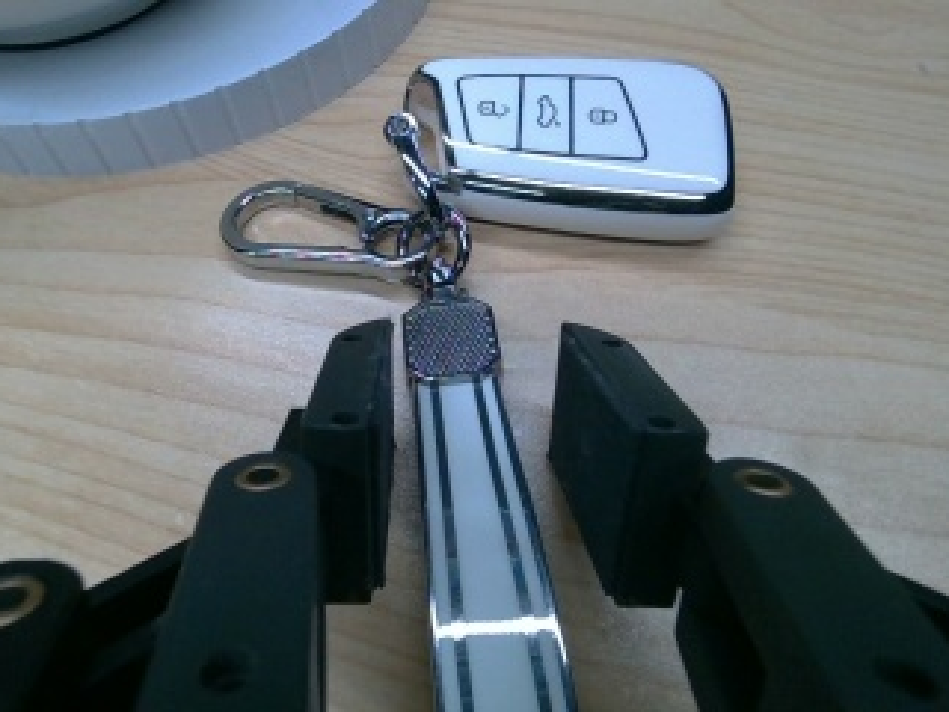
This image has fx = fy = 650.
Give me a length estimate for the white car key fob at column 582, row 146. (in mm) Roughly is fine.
Somewhere around 57 mm.
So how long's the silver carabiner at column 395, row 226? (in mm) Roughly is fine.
Roughly 45 mm.
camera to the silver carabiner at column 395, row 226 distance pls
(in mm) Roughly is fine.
It's about 132 mm away.
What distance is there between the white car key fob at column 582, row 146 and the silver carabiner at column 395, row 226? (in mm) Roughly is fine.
I get 40 mm.
